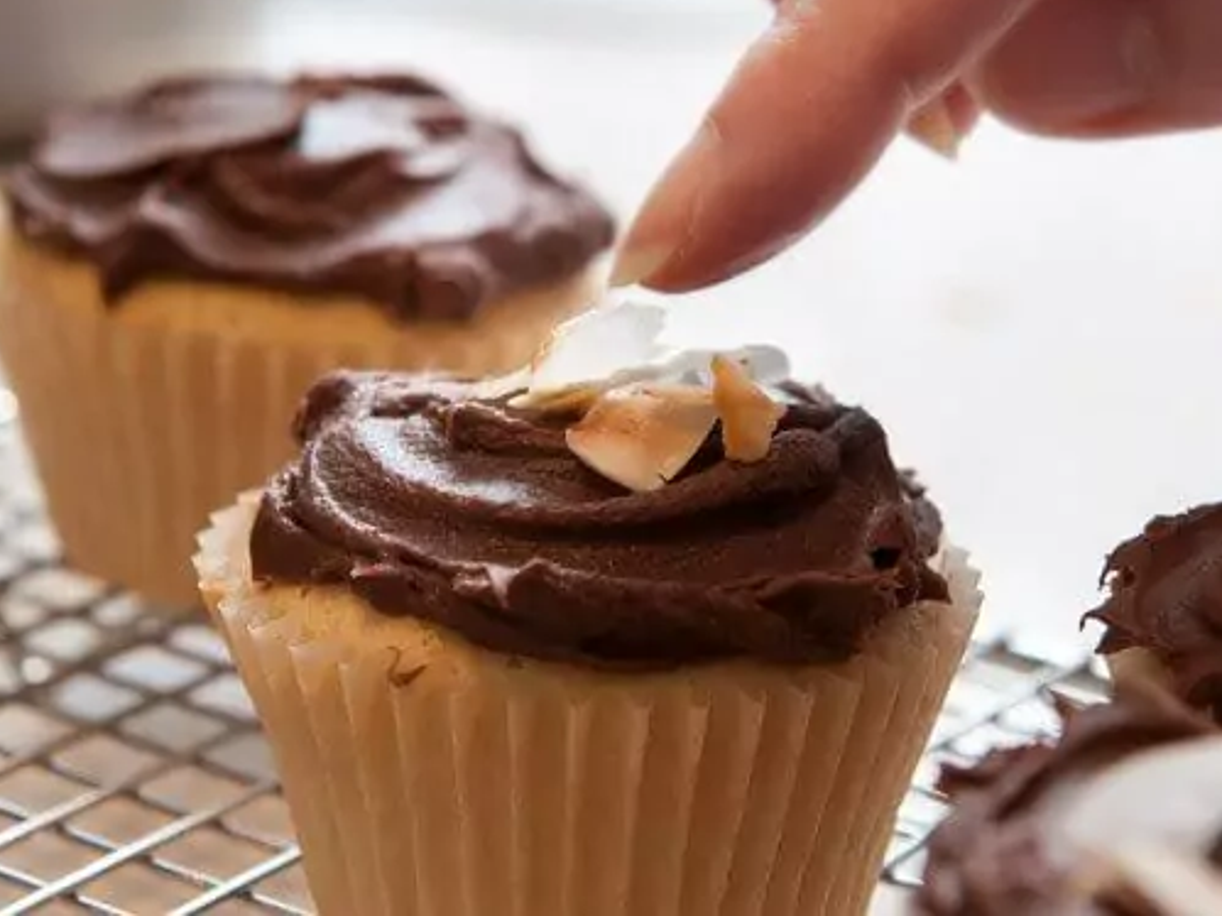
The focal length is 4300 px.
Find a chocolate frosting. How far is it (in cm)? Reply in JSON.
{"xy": [593, 537], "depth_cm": 37.2}
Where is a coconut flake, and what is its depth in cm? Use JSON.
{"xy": [1186, 789], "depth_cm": 30.6}
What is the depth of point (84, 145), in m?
0.490
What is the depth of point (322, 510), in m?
0.382
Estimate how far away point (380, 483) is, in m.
0.382
